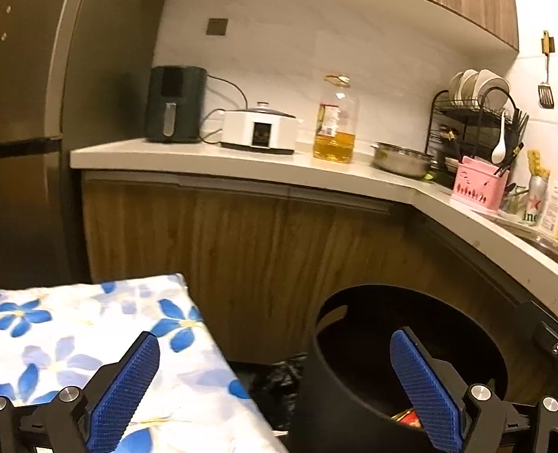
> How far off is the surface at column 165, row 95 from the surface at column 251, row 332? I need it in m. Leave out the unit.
0.89
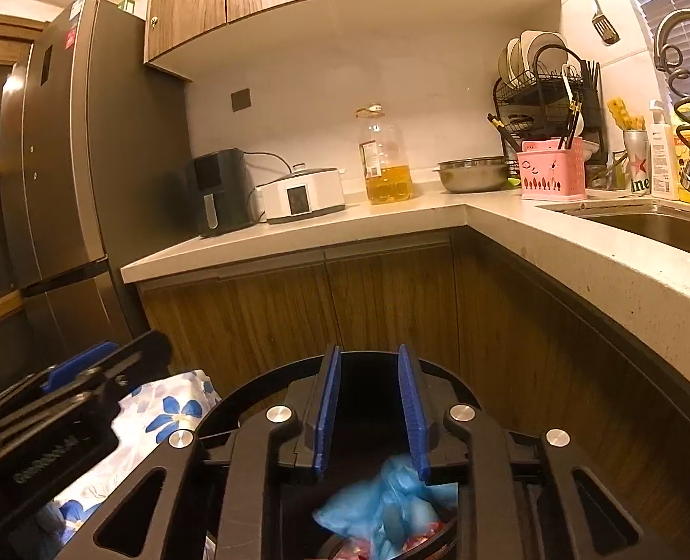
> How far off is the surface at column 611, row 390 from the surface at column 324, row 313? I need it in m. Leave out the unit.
0.65
